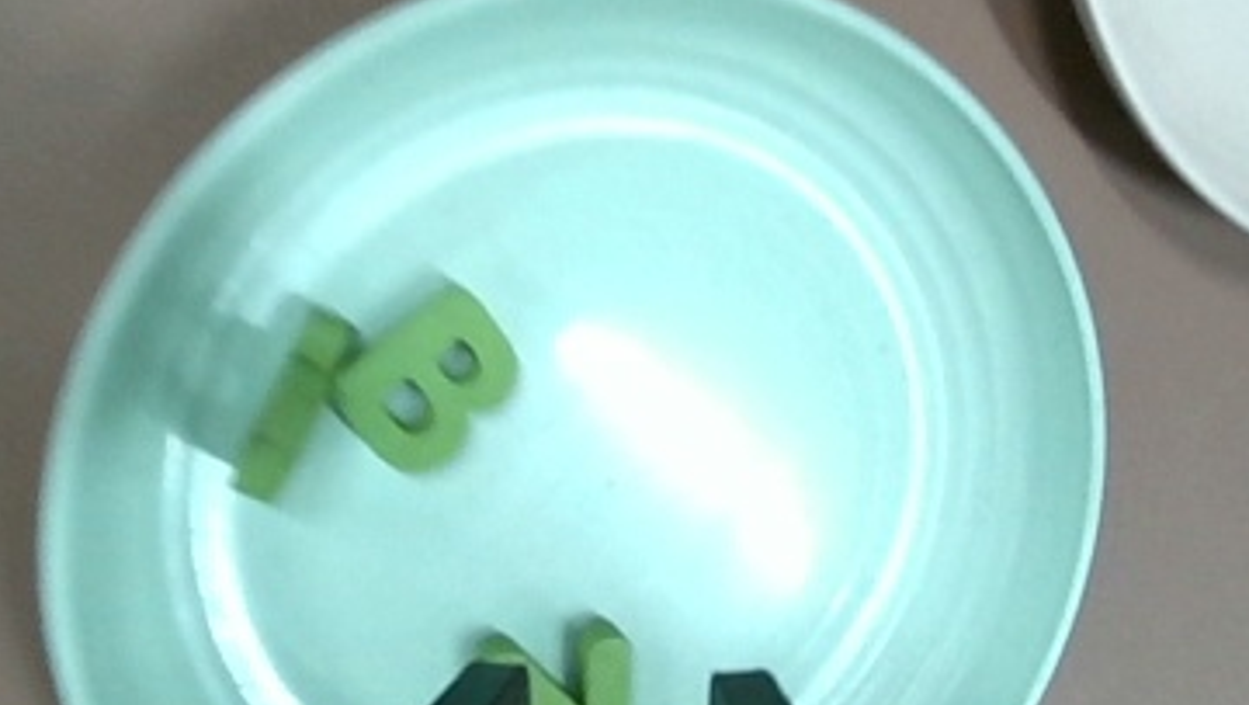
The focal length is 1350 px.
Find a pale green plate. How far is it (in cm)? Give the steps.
Pixel: (799, 432)
Edges: (57, 416), (1101, 416)
Size in pixels = 1101 - 57 = 1044 px
Physical size: about 19.7 cm
Distance from the camera = focal length * physical size / size in pixels = 1350 * 19.7 / 1044 = 25.5 cm
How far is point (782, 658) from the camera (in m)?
0.286
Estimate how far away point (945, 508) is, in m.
0.292
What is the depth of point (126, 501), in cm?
22.0
